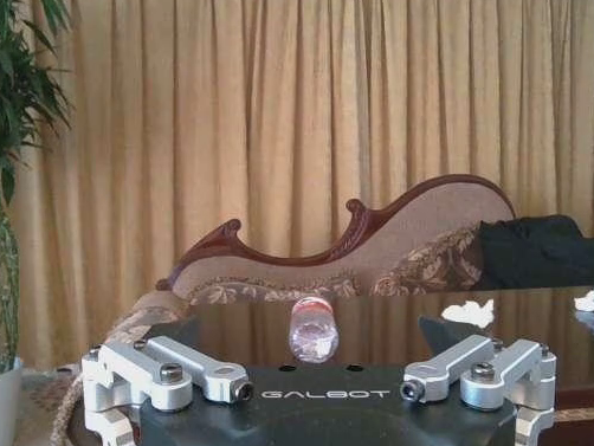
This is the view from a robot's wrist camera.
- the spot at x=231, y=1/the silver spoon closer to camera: no silver spoon visible
- 3D dist the spot at x=4, y=286 to the spot at x=411, y=291: 1.7 meters
- the spot at x=309, y=153 to the spot at x=489, y=11 straight line: 1.4 meters
- the bottle distance to camera: 0.6 meters
